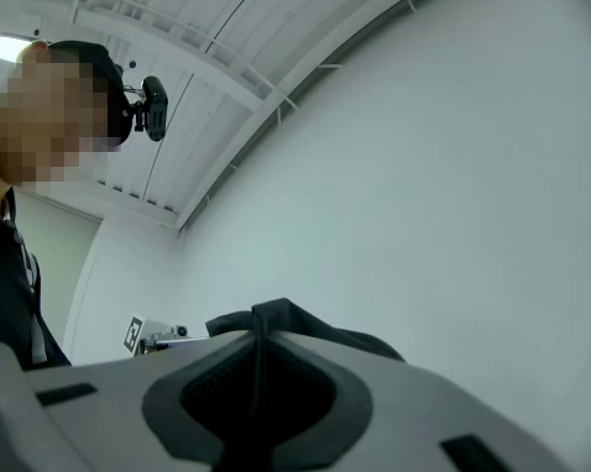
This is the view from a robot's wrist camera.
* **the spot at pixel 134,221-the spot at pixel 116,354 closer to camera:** The spot at pixel 116,354.
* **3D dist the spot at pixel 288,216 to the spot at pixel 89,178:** 2.53 meters.
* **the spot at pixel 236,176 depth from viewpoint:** 1.52 meters.
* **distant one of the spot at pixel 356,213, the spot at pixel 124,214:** The spot at pixel 124,214.
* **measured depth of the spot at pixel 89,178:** 1.38 meters.
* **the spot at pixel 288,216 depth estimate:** 0.82 meters.
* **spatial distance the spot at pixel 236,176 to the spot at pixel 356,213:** 1.24 meters.
